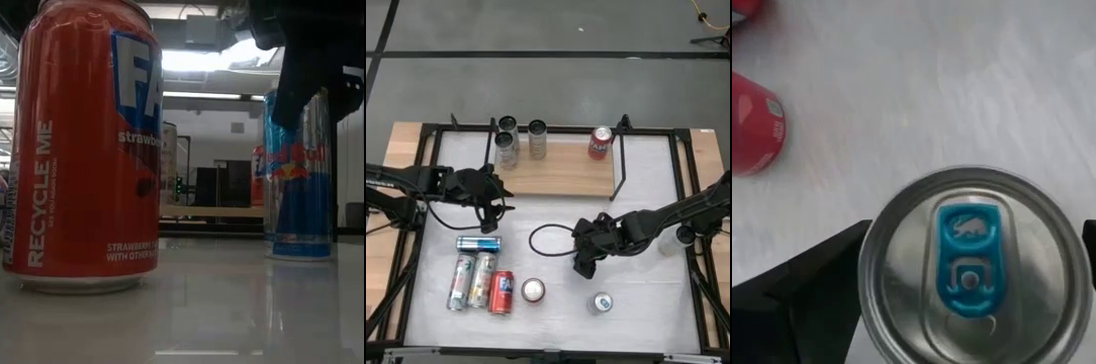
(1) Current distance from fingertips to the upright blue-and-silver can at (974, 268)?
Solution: I'd put it at 34 millimetres.
